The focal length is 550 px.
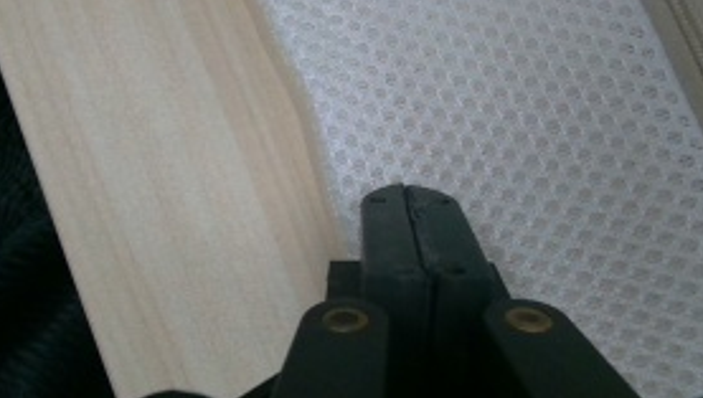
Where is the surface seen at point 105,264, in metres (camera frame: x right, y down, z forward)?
(-0.052, 0.014, 0.117)

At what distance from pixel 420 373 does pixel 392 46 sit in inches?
2.80

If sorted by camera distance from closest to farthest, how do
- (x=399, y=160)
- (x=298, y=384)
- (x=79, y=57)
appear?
(x=298, y=384)
(x=399, y=160)
(x=79, y=57)

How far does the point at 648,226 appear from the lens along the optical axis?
106 mm

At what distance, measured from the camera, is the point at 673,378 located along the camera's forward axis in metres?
0.10

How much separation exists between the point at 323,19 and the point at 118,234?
64 millimetres

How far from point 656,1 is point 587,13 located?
0.01 m

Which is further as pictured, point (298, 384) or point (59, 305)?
point (59, 305)

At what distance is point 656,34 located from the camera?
11.2cm

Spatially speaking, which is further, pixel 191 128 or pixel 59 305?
pixel 59 305

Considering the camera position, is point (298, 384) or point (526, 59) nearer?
point (298, 384)

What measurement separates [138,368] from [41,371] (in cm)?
4.3

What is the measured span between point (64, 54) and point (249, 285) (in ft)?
0.23

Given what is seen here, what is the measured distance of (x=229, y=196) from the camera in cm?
11.7

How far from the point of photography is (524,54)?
11.5 centimetres

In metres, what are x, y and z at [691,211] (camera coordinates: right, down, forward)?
(0.066, 0.002, 0.105)

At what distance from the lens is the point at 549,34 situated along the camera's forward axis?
0.377 ft

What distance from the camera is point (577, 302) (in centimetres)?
9.9

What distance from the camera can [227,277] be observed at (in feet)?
0.37

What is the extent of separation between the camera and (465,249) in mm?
74

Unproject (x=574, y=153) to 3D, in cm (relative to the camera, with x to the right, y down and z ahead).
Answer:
(4.5, -0.9, 11.0)

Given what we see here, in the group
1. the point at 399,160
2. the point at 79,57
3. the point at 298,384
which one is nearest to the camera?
the point at 298,384

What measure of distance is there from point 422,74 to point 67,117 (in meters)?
0.08
